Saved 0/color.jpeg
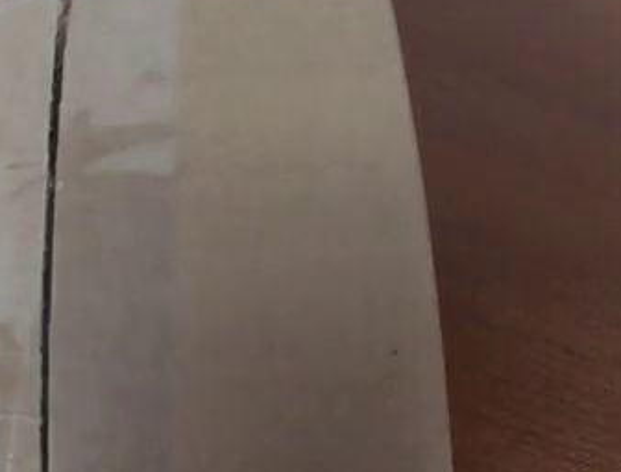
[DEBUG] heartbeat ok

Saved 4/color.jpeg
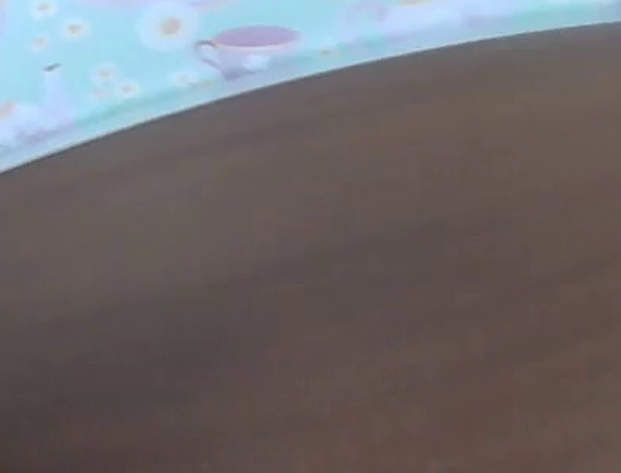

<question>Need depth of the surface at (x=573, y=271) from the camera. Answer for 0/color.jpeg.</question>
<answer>29.0 centimeters</answer>
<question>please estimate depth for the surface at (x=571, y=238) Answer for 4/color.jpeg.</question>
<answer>33.3 centimeters</answer>
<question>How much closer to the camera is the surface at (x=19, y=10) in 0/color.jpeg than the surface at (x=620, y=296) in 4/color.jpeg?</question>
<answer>14.9 centimeters</answer>
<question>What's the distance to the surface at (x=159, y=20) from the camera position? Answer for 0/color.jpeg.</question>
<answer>15.5 centimeters</answer>
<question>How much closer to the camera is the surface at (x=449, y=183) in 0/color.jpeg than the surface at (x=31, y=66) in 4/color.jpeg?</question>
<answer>8.3 centimeters</answer>
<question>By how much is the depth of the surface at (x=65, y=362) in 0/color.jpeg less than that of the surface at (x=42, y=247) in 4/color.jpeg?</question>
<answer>22.8 centimeters</answer>
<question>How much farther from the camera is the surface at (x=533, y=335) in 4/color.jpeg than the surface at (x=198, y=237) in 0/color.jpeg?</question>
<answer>16.7 centimeters</answer>
